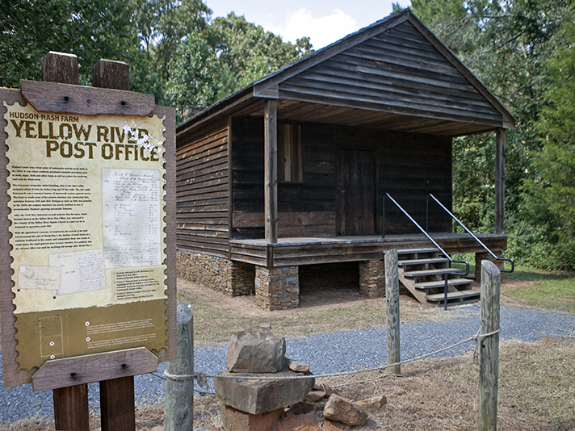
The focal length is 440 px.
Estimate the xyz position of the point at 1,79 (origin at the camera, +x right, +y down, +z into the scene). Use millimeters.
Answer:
(-9596, -4561, 14649)

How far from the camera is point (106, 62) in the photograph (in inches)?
84.6

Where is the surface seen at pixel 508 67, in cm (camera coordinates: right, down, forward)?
(949, -637, 1878)

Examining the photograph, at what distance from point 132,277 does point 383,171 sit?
34.2 ft

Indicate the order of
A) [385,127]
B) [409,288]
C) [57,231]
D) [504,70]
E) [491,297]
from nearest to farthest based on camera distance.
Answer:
[57,231] → [491,297] → [409,288] → [385,127] → [504,70]

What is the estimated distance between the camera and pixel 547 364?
16.7 ft

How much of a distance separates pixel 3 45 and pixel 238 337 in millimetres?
15976

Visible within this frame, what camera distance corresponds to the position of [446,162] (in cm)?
1298

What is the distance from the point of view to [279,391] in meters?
3.16

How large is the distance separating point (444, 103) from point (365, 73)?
7.62 ft

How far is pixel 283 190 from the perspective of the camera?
1037cm

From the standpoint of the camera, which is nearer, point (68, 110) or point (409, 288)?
point (68, 110)

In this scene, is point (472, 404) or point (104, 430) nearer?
point (104, 430)

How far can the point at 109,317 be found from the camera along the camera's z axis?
2049mm

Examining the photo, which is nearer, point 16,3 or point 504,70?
point 16,3

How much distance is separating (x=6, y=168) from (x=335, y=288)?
30.5 ft

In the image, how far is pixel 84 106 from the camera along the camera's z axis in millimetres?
2008

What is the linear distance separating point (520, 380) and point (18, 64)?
16901 millimetres

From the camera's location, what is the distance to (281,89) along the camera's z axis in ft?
27.1

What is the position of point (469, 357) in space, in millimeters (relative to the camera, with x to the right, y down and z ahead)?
(2219, 1737, 5324)

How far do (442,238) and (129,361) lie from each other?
939 centimetres

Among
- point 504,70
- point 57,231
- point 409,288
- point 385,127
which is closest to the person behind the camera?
point 57,231

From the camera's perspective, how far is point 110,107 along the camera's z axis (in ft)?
6.74
